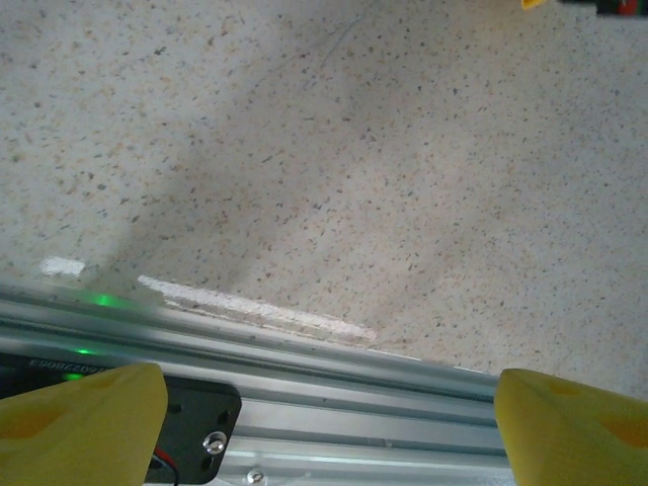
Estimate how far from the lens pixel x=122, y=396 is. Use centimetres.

The depth is 8 centimetres.

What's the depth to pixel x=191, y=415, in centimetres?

It's roughly 25 centimetres from the lens.

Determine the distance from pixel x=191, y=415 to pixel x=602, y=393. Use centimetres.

Looks like 24 centimetres.

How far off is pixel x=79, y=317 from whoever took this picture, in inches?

It's about 9 inches away.

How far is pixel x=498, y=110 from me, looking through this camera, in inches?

11 inches, roughly.

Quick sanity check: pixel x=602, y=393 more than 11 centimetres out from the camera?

No.

